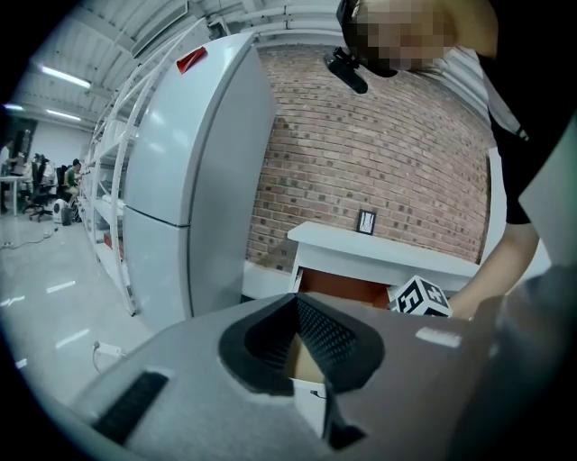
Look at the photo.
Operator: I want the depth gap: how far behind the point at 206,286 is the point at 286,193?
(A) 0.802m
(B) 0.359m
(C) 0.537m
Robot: (B) 0.359m
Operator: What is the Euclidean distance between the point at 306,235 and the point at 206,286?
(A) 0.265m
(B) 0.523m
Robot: (B) 0.523m
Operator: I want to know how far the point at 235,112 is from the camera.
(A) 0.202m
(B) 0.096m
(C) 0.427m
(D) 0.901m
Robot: (C) 0.427m
